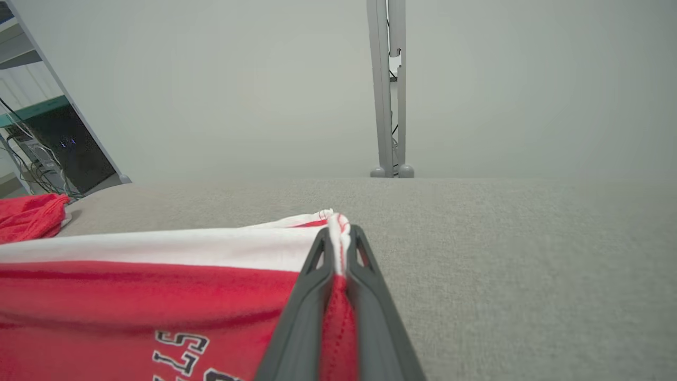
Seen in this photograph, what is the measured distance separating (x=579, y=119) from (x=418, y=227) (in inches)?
19.70

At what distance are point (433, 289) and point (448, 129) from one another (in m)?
0.487

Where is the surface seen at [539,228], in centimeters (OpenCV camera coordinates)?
(20.1, 1.6, 25.6)

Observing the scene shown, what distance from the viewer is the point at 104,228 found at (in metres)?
0.384

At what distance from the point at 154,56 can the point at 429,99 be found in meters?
0.699

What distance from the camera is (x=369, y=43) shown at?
0.527 meters

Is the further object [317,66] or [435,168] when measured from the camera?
[435,168]

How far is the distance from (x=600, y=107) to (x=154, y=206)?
83.1 centimetres

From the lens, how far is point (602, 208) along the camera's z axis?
0.887ft

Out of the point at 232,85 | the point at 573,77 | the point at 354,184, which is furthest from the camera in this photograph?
the point at 232,85

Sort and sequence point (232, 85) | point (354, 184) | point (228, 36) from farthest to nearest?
point (232, 85)
point (228, 36)
point (354, 184)

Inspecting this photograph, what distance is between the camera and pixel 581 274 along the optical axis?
20.6 cm

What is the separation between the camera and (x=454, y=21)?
0.472m

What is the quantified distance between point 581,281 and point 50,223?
26.61 inches

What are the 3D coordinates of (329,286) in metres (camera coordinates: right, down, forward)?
(-0.003, 0.022, 0.079)

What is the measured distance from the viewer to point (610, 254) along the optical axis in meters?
0.219

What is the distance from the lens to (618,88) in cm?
45.6

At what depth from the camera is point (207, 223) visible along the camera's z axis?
0.343 m

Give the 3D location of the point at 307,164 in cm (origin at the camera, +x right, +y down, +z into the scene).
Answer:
(-8.9, -13.5, 74.1)

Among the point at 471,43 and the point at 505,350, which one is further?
the point at 471,43

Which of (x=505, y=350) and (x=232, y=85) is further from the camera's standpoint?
(x=232, y=85)

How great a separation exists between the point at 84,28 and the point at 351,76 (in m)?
0.730
